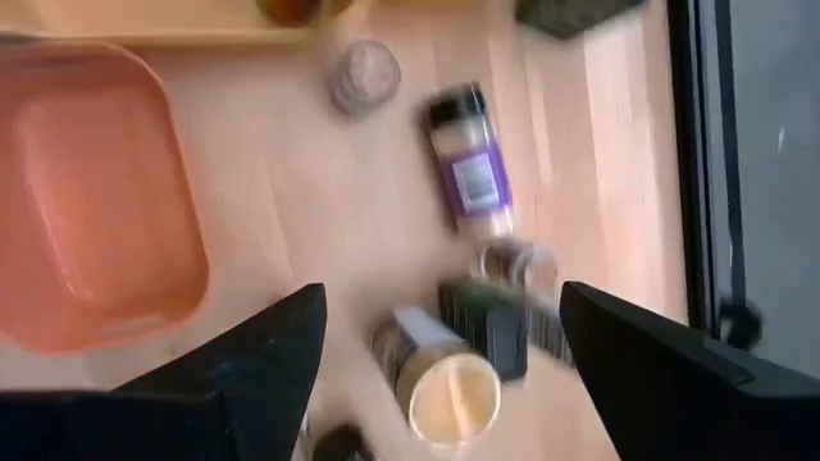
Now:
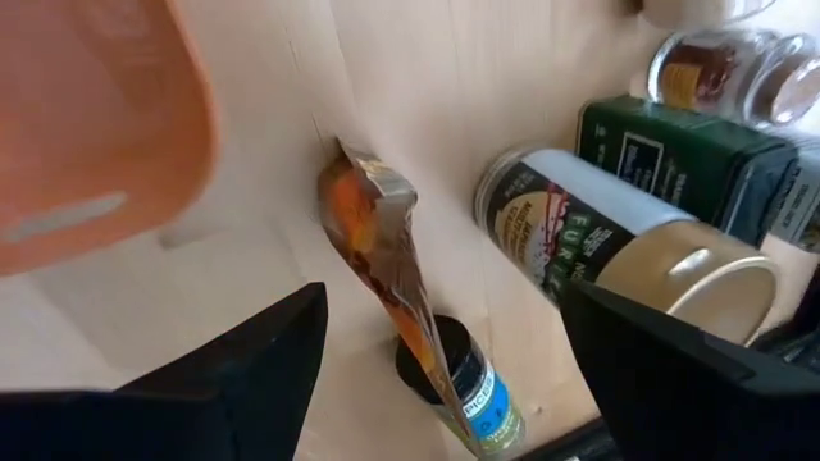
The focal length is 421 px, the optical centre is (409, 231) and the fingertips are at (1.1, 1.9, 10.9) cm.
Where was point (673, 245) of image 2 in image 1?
[433, 353]
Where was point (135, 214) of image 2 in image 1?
[163, 321]
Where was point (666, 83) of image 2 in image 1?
[488, 268]
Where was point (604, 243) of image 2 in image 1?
[405, 354]
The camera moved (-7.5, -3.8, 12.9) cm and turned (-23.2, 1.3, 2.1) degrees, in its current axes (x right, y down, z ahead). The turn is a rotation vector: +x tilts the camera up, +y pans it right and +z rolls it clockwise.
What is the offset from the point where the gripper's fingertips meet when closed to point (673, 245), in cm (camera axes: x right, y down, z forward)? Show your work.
Same point in image 1: (433, 353)
Lens distortion: small
Without the rotation = (433, 353) rotated by (23.2, -1.3, -2.1) degrees = (424, 178)
Shift in x = 424 - 673 = -249 px
Pixels from centre = 424 - 409 = 15 px
Depth = (focal length × move right - pixels from centre × move ahead) / shift = (421 × (-7.5) - 15 × 12.9) / (-249) = (-3157.5 - 193.5) / (-249) = -3351 / (-249) = 13.5 cm
Right of the camera = (x - centre x) × depth / focal length = (673 - 409) × 13.5 / 421 = 8.5 cm
Down from the camera = (y - centre y) × depth / focal length = (245 - 231) × 13.5 / 421 = 0.4 cm
Offset = (right, down, depth) - fingertips = (8.5, 0.4, 13.5) - (1.1, 1.9, 10.9) = (7.4, -1.5, 2.6) cm
Would the fingertips close on that exact spot? no
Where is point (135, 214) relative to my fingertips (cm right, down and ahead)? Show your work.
Same point in image 1: (163, 321)
Lens distortion: small
Without the rotation = (163, 321) rotated by (23.2, -1.3, -2.1) degrees = (152, 158)
Shift in y = 158 - 214 = -56 px
Pixels from centre = 158 - 231 = -73 px
Depth = (focal length × move down - pixels from centre × move ahead) / shift = (421 × (-3.8) - (-73) × 12.9) / (-56) = (-1599.8 - (-941.7)) / (-56) = -658.1 / (-56) = 11.8 cm
Right of the camera = (x - centre x) × depth / focal length = (135 - 409) × 11.8 / 421 = -7.7 cm
Down from the camera = (y - centre y) × depth / focal length = (214 - 231) × 11.8 / 421 = -0.5 cm
Offset = (right, down, depth) - fingertips = (-7.7, -0.5, 11.8) - (1.1, 1.9, 10.9) = (-8.8, -2.4, 0.9) cm
Would the fingertips close on that exact spot? no
